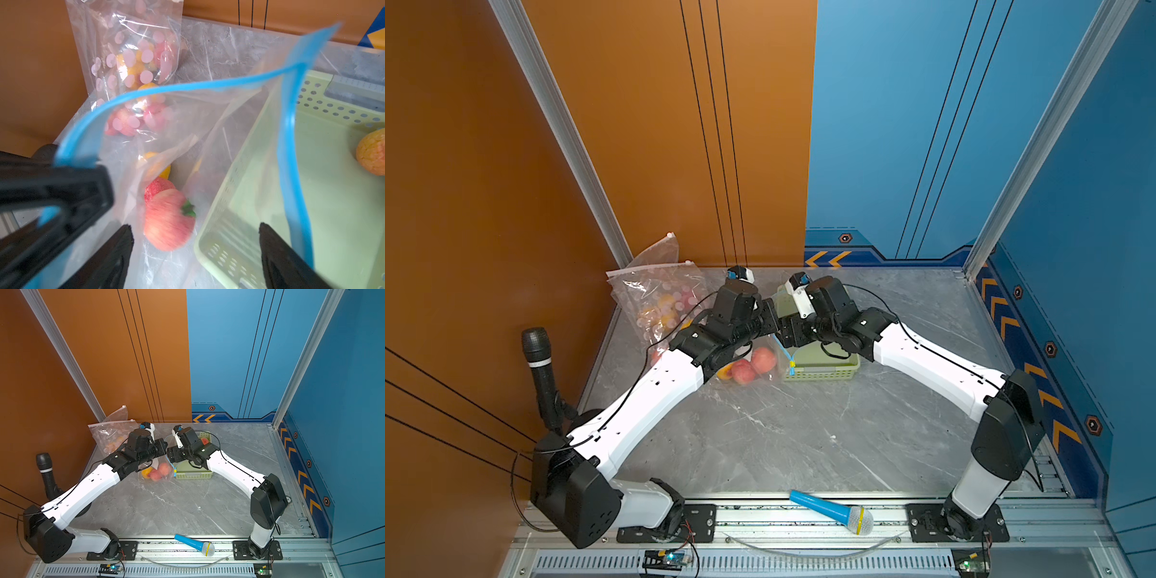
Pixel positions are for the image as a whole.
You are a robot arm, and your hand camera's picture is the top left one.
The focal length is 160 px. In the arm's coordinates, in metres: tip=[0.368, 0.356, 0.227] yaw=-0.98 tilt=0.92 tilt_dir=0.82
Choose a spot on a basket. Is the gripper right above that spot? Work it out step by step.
Basket: pixel (369, 119)
Going straight down, the gripper lands at: (229, 225)
Gap right in the image ≈ 0.221 m
Gap up in the image ≈ 0.137 m
Image right, in the arm's axes = (cos(yaw), sin(yaw)) = (cos(-0.98), sin(-0.98)) = (0.557, -0.830)
Image up, in the arm's axes = (-sin(yaw), cos(yaw)) = (0.830, 0.557)
Move = gap right * image right + gap up * image up = 0.221 * (0.557, -0.830) + 0.137 * (0.830, 0.557) = (0.237, -0.107) m
Target = tip + move = (0.368, 0.356) + (0.237, -0.107) = (0.605, 0.249) m
Length of the move = sqrt(0.237^2 + (-0.107)^2) = 0.260 m
Lined up (within 0.02 m)? 0.260 >= 0.02, so no
